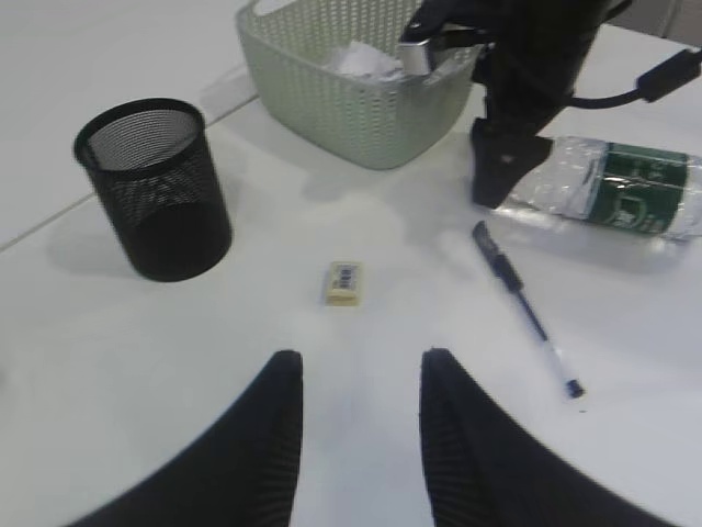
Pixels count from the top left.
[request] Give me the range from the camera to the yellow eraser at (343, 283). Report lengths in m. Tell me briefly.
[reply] Estimated at 0.380 metres.
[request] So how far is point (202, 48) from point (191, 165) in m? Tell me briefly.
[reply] Roughly 0.348 metres in a straight line.
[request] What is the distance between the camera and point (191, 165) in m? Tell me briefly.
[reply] 0.353 metres or so.
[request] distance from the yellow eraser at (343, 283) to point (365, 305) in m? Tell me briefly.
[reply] approx 0.022 metres
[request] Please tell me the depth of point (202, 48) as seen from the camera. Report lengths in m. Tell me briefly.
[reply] Somewhere near 0.642 metres.
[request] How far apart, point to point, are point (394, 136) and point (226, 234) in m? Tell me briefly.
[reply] About 0.156 metres apart.
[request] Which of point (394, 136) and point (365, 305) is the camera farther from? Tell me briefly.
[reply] My answer is point (394, 136).
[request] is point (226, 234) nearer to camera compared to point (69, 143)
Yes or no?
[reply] Yes
